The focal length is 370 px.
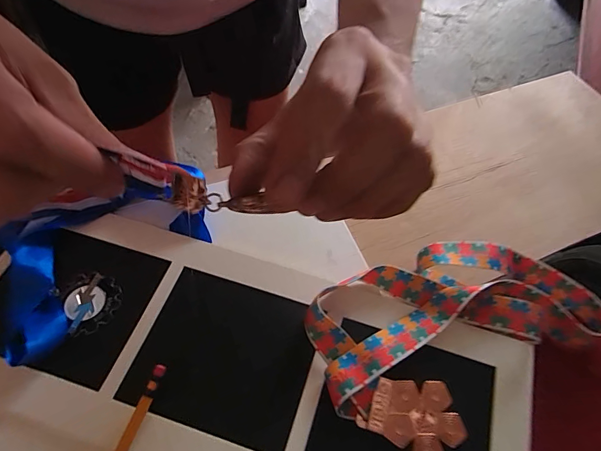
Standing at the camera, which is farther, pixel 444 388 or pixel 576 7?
pixel 576 7

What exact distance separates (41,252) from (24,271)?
0.018 meters

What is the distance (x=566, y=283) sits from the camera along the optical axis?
291 mm

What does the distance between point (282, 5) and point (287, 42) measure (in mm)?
45

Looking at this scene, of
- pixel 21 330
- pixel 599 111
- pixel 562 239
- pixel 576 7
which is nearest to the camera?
pixel 21 330

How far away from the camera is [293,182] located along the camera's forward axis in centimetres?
13.6

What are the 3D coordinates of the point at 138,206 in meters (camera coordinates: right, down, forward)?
(-0.140, -0.016, 0.325)

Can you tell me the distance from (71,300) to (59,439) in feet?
0.307

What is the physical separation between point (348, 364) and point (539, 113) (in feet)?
1.258

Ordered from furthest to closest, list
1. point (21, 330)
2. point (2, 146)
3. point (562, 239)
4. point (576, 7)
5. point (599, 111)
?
point (576, 7) → point (599, 111) → point (562, 239) → point (21, 330) → point (2, 146)

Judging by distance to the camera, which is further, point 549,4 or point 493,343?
point 549,4

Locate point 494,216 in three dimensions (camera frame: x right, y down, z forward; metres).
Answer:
(0.186, -0.008, 0.349)

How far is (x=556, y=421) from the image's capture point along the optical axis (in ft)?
0.801

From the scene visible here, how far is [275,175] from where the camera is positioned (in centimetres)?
13.7

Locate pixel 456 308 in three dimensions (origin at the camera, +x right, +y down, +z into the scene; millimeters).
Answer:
(115, 61, 266)

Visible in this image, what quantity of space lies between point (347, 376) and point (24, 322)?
221 mm

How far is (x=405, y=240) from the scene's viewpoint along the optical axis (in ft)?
1.019

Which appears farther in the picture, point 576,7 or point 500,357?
point 576,7

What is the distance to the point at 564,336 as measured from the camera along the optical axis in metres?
0.266

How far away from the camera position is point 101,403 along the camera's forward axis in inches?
9.40

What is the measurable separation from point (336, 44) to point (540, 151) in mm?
358

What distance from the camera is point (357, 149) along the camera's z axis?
0.440 feet

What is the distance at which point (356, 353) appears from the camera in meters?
0.249
